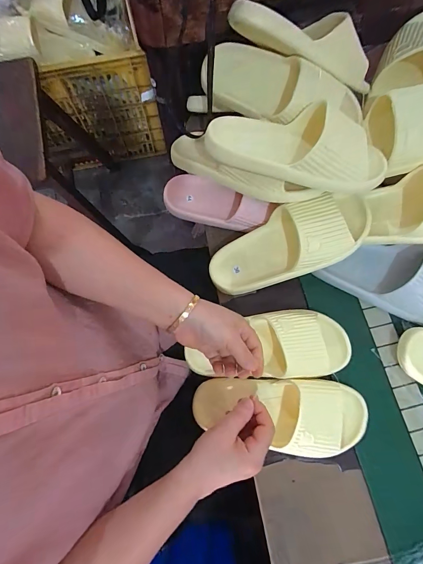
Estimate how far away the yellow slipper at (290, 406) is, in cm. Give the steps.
Opposite edges: (193, 417), (367, 420)
Real span parallel to the image plane ≈ 23.9 cm
Apparent span = sqrt((367 - 193)^2 + (420 - 417)^2) = 174 px
Focal length ≈ 310 px
Distance = focal length * real span / apparent span = 310 * 23.9 / 174 = 42.6 cm
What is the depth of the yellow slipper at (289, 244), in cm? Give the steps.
Opposite edges: (209, 268), (371, 213)
Real span parallel to the image plane ≈ 25.4 cm
Apparent span = sqrt((371 - 209)^2 + (268 - 213)^2) = 171 px
Distance = focal length * real span / apparent span = 310 * 25.4 / 171 = 46.0 cm
